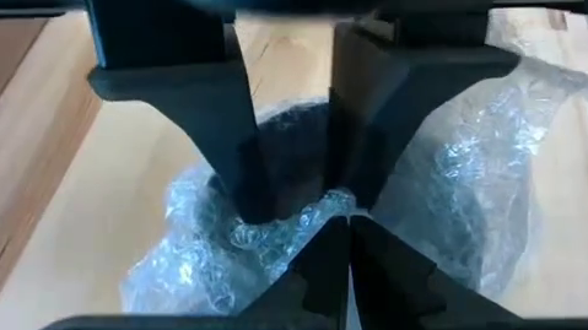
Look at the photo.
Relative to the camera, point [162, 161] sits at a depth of 25 cm.
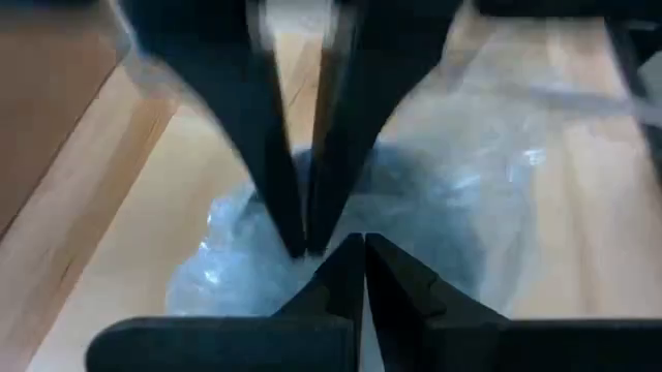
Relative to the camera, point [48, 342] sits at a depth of 19 cm.
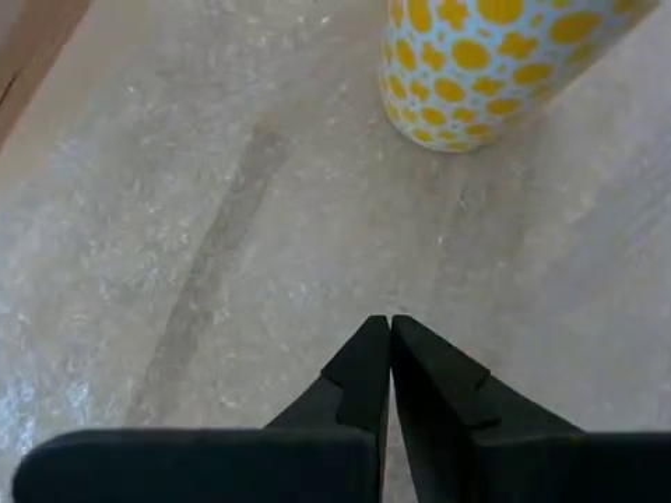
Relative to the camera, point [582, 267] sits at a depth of 21 cm.
